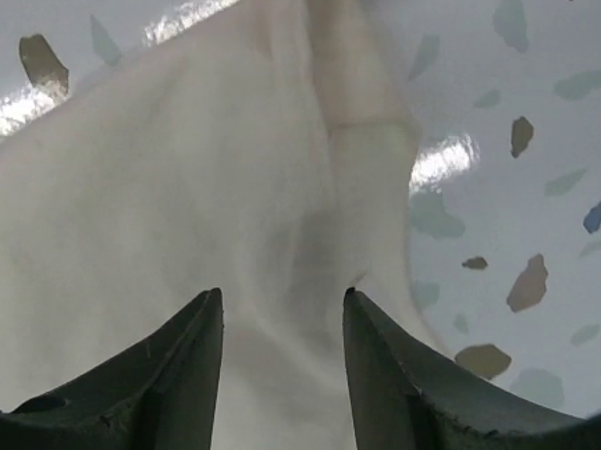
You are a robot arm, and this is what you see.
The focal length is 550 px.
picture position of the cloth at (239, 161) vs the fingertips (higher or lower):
Higher
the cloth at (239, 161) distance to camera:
173 mm
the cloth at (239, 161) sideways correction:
Left 13 mm
